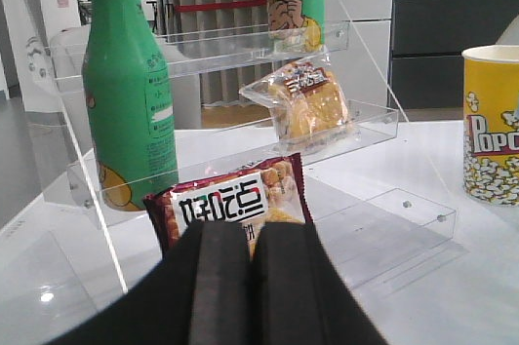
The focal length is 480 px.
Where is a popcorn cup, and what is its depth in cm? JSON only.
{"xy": [506, 130], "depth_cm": 54.4}
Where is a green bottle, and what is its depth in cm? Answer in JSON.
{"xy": [127, 100], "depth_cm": 35.9}
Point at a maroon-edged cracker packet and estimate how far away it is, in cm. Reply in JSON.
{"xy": [234, 203], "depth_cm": 37.7}
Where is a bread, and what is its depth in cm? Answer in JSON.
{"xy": [306, 105], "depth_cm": 48.6}
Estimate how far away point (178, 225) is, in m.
0.35
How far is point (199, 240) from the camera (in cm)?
10.4
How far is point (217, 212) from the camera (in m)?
0.37
